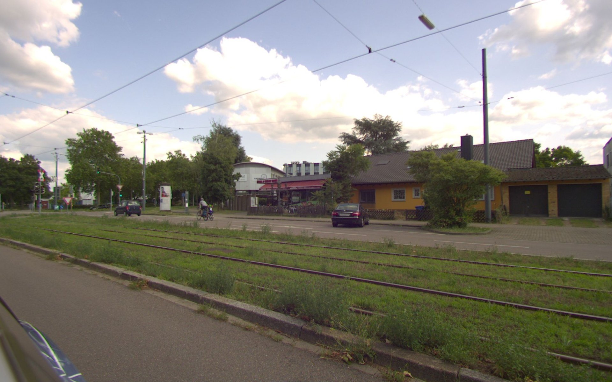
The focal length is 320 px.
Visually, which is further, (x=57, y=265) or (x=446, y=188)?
(x=446, y=188)

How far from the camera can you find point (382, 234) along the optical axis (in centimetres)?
1527

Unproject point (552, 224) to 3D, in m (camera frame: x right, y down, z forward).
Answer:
(14.76, 1.97, 18.70)

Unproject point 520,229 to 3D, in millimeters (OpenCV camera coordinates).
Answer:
(11857, 2075, 17234)

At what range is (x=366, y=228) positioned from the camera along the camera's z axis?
61.4ft

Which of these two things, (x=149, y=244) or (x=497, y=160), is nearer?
(x=149, y=244)

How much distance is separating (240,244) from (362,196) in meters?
25.4

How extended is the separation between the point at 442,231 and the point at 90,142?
259 ft

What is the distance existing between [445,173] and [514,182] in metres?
10.9

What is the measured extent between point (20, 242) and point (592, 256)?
56.6 feet

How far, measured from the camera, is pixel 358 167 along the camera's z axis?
3365cm

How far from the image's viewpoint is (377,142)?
5985 centimetres

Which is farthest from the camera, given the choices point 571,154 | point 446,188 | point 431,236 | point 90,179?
point 90,179

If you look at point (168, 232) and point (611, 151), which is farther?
point (611, 151)

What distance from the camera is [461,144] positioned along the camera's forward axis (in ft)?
103

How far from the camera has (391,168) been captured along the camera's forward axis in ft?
118

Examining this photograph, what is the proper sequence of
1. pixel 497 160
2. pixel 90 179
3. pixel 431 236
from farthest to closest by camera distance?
pixel 90 179, pixel 497 160, pixel 431 236

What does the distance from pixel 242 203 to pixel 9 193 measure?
60439 millimetres

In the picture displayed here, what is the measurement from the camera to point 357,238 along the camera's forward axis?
508 inches

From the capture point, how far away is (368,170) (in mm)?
33251

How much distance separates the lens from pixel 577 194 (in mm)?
21867

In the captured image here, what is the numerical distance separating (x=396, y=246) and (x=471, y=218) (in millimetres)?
10650

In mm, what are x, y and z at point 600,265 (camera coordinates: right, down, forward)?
(6356, 1550, 6748)
